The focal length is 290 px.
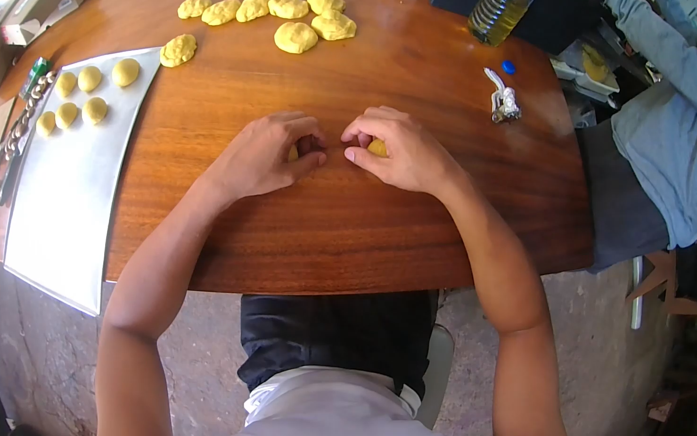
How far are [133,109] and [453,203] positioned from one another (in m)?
0.464

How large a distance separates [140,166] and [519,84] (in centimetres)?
64.5

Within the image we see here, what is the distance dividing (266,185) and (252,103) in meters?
0.146

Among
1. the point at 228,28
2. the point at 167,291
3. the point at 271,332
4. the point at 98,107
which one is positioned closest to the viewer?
the point at 167,291

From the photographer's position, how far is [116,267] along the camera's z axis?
11.72 inches

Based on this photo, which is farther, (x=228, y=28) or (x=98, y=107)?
(x=228, y=28)

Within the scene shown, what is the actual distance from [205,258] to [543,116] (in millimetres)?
602

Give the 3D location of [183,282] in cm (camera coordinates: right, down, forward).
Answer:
(-18.7, 7.5, 28.7)

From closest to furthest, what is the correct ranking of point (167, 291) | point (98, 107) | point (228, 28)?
1. point (167, 291)
2. point (98, 107)
3. point (228, 28)

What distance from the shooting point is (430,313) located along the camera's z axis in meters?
0.571

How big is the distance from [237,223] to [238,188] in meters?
0.074

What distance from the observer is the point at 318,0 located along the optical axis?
0.376m

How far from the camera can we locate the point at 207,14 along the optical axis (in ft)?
1.195

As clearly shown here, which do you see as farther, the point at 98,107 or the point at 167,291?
the point at 98,107

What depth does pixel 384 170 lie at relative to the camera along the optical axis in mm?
317

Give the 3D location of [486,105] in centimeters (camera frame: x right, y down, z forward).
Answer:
(22.9, -18.0, 40.8)

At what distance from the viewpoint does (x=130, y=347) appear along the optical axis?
0.762 ft

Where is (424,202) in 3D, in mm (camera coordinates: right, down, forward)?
(99, -20, 370)

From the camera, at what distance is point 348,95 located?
1.235 feet

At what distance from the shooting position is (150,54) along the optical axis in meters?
0.350

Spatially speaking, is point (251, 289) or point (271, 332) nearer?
point (251, 289)

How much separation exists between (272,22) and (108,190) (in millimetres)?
369

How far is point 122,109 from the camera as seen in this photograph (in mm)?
325
